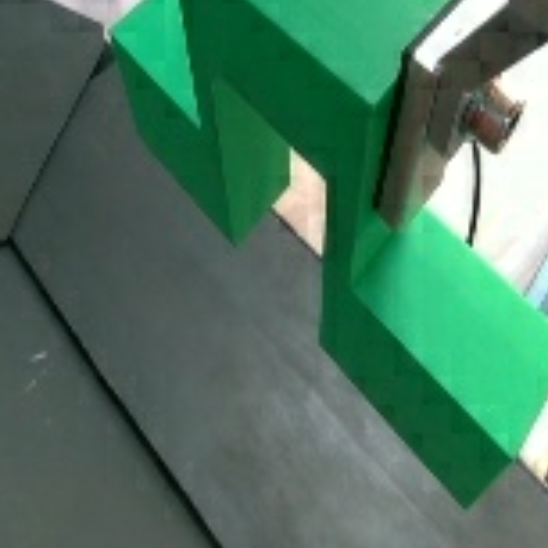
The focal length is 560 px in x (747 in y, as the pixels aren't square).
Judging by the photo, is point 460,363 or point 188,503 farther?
point 188,503

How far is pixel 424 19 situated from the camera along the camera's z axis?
0.108m

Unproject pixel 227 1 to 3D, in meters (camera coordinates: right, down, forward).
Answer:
(-0.010, -0.044, 0.118)

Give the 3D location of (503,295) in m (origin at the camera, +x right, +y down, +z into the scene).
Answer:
(0.058, 0.004, 0.142)

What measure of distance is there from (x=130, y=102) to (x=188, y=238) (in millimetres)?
347

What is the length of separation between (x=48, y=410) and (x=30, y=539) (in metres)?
0.094

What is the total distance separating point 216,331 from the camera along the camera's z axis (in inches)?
19.86

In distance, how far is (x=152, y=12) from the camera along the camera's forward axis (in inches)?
7.31

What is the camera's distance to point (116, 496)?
0.420 metres

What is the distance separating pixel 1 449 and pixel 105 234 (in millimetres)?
200

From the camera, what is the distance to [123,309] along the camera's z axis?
0.514m

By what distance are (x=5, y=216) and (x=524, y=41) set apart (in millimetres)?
546

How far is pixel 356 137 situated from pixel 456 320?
2.05 inches

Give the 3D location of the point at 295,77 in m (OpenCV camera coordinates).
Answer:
(0.004, -0.030, 0.113)

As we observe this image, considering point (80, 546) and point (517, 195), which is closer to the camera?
point (80, 546)

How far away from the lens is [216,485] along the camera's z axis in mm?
452

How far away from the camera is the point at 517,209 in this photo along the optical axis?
0.544m

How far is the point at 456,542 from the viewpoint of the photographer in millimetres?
433

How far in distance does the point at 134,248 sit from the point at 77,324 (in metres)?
0.074

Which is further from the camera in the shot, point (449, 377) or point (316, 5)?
point (449, 377)

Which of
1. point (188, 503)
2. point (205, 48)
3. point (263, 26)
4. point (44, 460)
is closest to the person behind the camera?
point (263, 26)

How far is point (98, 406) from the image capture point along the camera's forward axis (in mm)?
472

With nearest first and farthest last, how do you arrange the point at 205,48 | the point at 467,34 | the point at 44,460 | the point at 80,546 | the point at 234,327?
the point at 467,34
the point at 205,48
the point at 80,546
the point at 44,460
the point at 234,327
